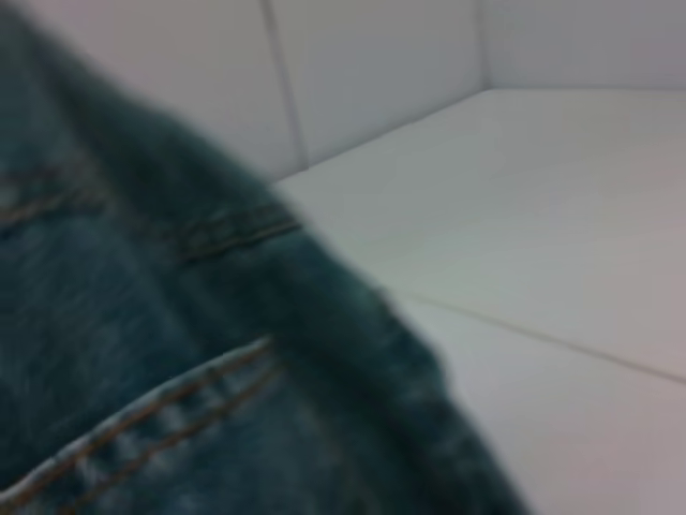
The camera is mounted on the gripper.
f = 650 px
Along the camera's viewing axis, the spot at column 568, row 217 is 56 cm out.
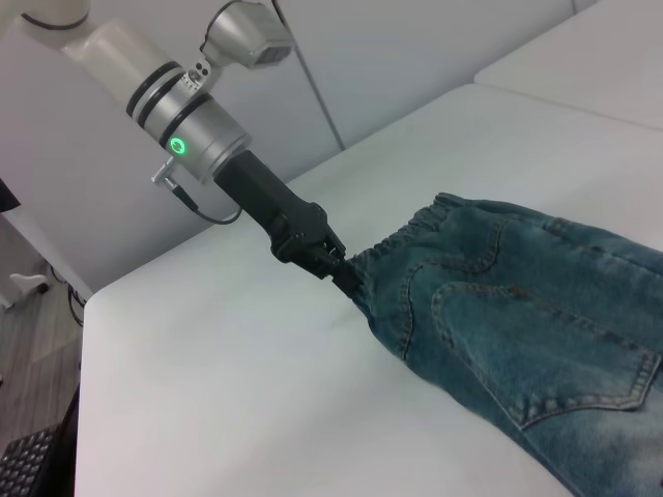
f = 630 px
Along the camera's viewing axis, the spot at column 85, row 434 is 57 cm out.
